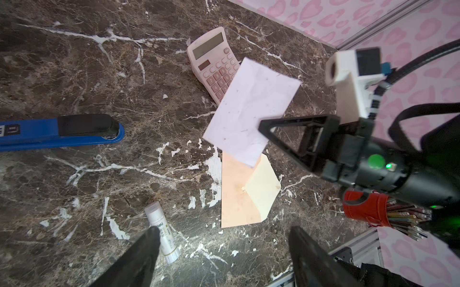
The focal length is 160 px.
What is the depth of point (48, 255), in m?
0.228
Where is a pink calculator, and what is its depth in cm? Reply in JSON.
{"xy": [213, 60], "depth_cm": 37.0}
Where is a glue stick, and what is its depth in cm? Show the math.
Position in the image: (154, 211)
Edge pixels: (150, 204), (175, 260)
Apparent span = √((175 - 150)² + (260 - 204)²) = 61 px
Physical span ≈ 10.1 cm
Distance = focal length × physical span / apparent span = 160 × 10.1 / 61 = 26.5 cm
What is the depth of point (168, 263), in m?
0.294
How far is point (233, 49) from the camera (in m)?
0.437
